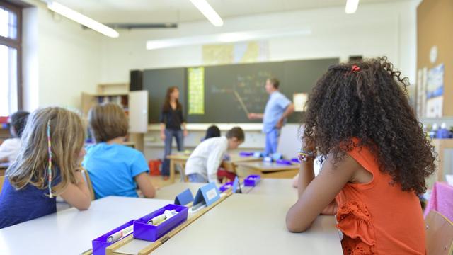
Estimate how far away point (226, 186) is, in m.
1.70
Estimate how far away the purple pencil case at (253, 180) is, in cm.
188.9
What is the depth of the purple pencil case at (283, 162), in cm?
310.4
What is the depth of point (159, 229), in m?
0.86
